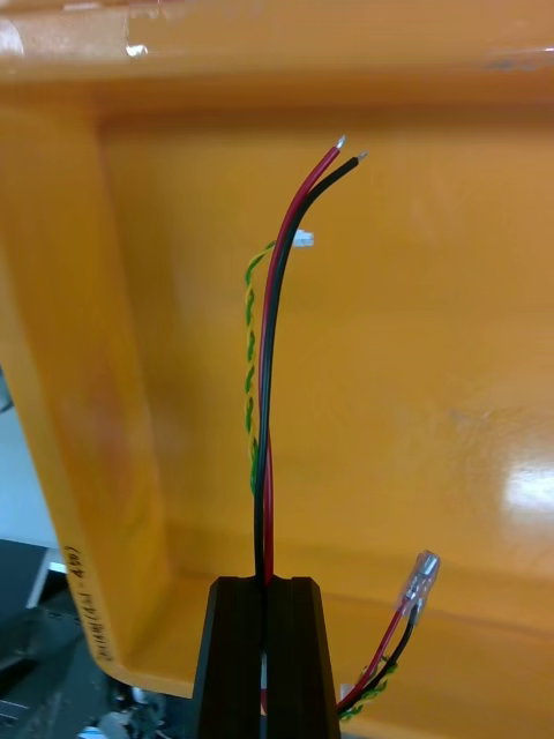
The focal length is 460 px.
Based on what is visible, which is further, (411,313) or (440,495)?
(440,495)

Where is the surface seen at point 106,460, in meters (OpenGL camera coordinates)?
(-0.077, -0.043, -0.217)

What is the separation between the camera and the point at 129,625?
0.251m

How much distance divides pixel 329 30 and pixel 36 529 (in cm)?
34.5

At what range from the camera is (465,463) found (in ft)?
0.728

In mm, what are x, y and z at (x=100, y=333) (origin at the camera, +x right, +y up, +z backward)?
(-75, 16, -205)

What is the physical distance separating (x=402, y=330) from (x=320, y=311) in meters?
0.036

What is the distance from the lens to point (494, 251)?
175 millimetres

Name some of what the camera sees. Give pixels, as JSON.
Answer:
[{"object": "cable", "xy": [262, 381]}]

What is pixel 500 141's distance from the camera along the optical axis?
158 millimetres

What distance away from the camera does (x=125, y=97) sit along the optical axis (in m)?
0.146

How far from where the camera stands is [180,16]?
0.353 feet

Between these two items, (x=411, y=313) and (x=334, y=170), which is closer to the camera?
(x=334, y=170)

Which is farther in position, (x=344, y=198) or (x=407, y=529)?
(x=407, y=529)

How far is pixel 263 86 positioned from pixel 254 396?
13.8 centimetres

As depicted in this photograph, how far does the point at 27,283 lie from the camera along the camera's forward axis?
0.158 m

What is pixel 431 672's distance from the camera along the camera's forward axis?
0.819 feet

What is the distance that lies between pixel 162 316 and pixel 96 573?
0.126 m
